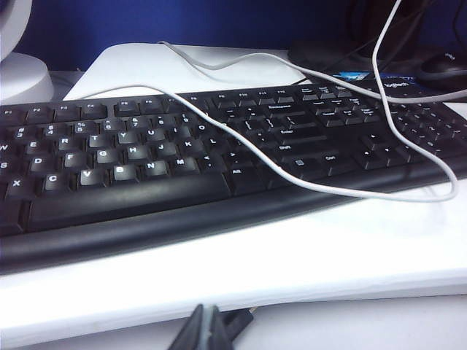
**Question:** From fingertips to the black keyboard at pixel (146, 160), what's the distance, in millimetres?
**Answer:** Approx. 141 millimeters.

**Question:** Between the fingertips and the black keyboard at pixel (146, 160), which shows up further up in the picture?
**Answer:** The black keyboard at pixel (146, 160).

